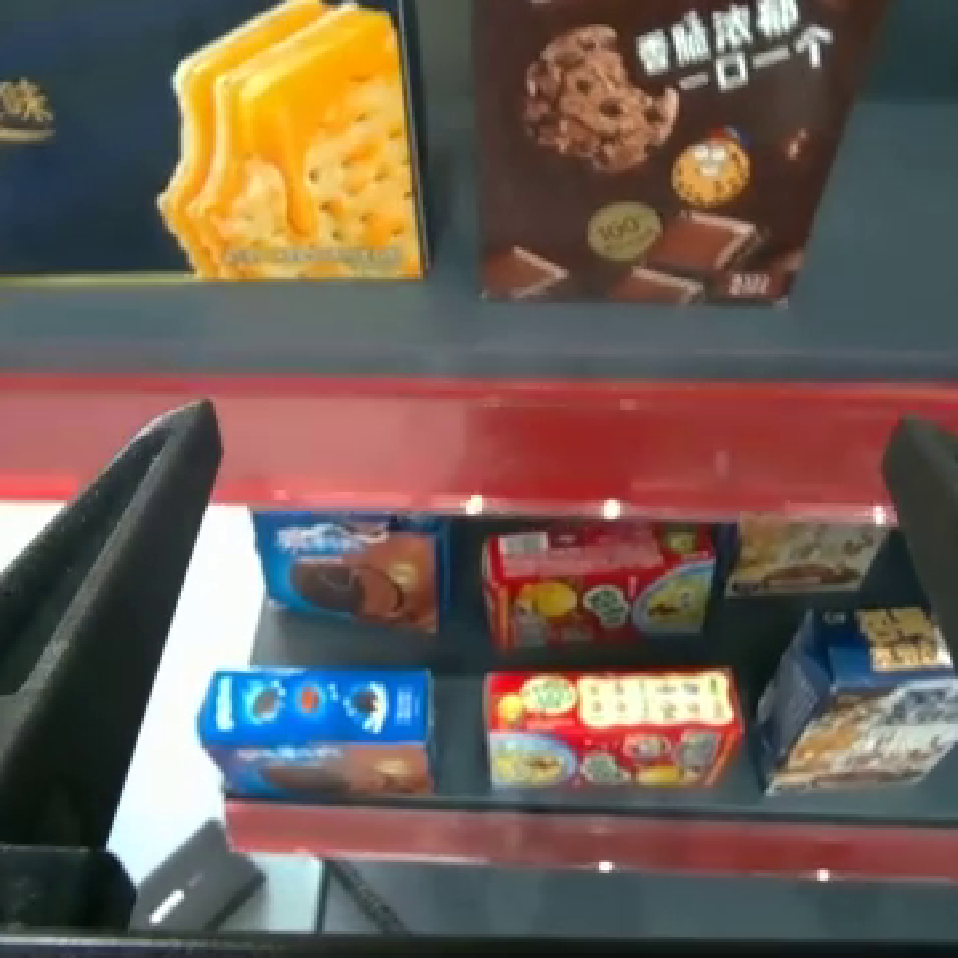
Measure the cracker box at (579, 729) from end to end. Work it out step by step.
True size ≈ 14.6 cm
Endpoints: (488, 731), (741, 727)
Size in the image = √((741 - 488)² + (731 - 727)²) = 253 px
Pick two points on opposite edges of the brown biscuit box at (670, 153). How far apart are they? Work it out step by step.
True size ≈ 8.2 cm
Endpoints: (480, 153), (834, 153)
Size in the image = 834 - 480 = 354 px
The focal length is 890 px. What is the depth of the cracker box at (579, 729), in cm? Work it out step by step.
Distance from the camera = focal length · true size / size in the image = 890 · 14.6 / 253 = 51.4 cm
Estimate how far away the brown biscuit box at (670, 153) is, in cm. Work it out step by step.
Distance from the camera = focal length · true size / size in the image = 890 · 8.2 / 354 = 20.6 cm
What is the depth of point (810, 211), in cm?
21.5
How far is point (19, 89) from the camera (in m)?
0.211
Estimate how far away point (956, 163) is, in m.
0.291
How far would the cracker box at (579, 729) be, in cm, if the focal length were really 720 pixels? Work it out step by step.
Distance from the camera = focal length · true size / size in the image = 720 · 14.6 / 253 = 41.5 cm
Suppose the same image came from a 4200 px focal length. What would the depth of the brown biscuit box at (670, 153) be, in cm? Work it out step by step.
Distance from the camera = focal length · true size / size in the image = 4200 · 8.2 / 354 = 97.3 cm
